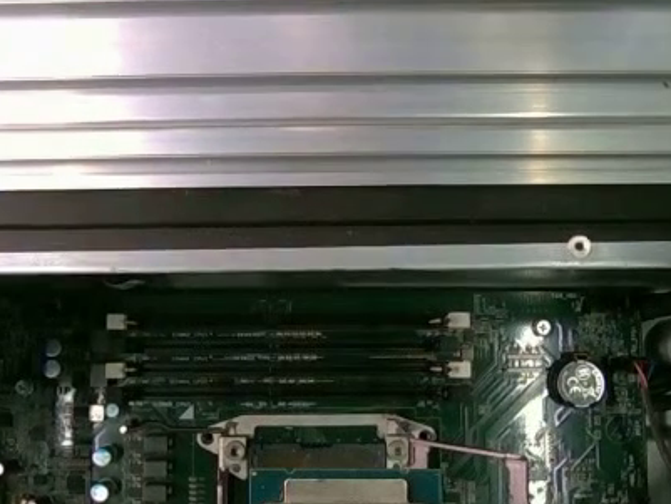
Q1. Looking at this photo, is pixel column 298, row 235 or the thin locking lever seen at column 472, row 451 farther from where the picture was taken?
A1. thin locking lever seen at column 472, row 451

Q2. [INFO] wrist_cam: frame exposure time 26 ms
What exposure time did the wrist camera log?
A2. 26 ms

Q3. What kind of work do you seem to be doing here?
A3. It looks like work on a computer's motherboard, around the processor socket.

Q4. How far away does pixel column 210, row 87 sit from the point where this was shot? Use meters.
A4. 0.329

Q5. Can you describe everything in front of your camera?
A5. A dark green circuit board fills the lower part of the view, with a row of long dark slots above a metal-framed processor socket. A round silver disc and some wires are on the right side of the board. Across the top runs shiny silver metal with long ridges, with a dark band beneath it.

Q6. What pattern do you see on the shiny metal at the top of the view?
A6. It has long parallel ridges running from side to side.

